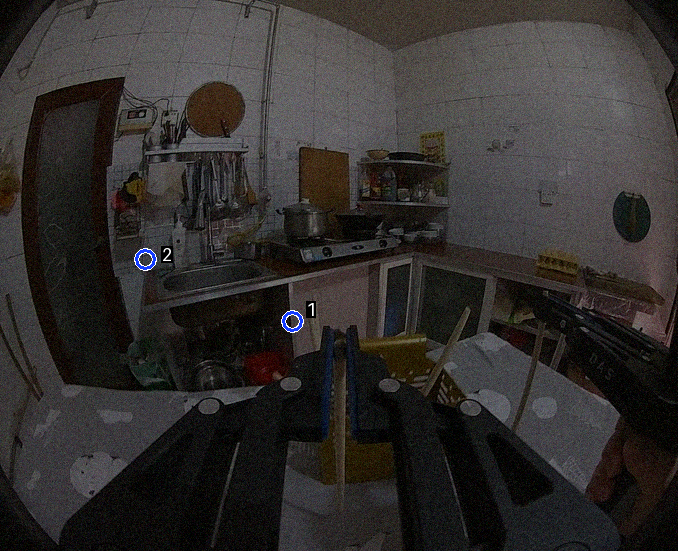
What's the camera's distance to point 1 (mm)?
1163
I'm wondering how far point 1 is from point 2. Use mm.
879
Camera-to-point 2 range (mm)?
1130
